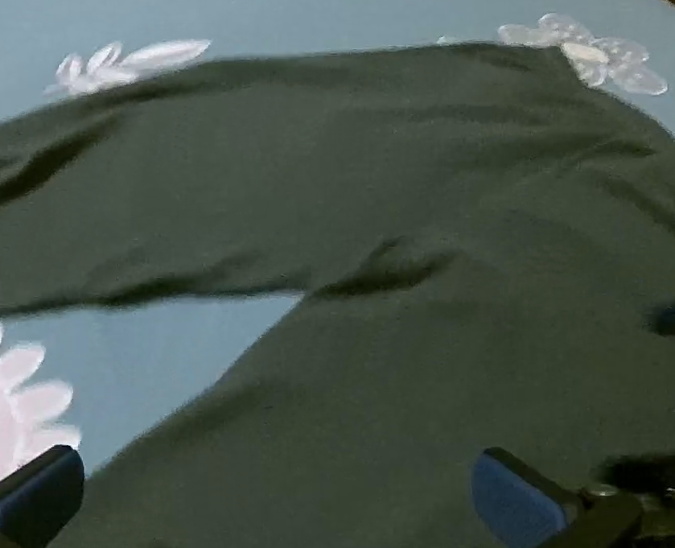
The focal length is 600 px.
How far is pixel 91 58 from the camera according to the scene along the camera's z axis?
1.331 ft

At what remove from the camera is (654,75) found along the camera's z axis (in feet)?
1.602

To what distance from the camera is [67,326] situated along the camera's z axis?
246 millimetres

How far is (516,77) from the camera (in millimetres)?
413

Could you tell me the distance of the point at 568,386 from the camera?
0.246 m

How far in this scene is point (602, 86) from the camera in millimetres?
454

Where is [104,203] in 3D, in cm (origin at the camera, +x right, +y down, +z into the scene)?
(-12.2, -3.9, 29.8)

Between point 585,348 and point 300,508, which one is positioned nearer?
point 300,508

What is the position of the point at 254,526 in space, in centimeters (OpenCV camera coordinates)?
(-2.8, 8.7, 19.2)

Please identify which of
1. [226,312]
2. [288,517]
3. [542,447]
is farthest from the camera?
[226,312]

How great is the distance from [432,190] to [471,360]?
0.107 meters

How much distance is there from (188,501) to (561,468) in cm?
14.5

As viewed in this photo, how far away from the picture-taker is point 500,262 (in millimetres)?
289

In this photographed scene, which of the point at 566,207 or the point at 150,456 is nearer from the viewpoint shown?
the point at 150,456

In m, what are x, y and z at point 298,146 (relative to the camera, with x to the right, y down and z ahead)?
(-0.021, -0.073, 0.339)

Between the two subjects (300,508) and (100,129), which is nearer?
(300,508)

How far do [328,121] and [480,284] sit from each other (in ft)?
0.476

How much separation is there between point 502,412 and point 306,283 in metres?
0.103

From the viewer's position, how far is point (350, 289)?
267 mm

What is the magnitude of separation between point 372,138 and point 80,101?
0.187 meters

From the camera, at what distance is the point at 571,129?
0.362 m

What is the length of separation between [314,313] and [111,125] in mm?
188

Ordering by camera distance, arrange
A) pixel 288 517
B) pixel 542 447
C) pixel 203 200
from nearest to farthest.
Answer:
1. pixel 288 517
2. pixel 542 447
3. pixel 203 200
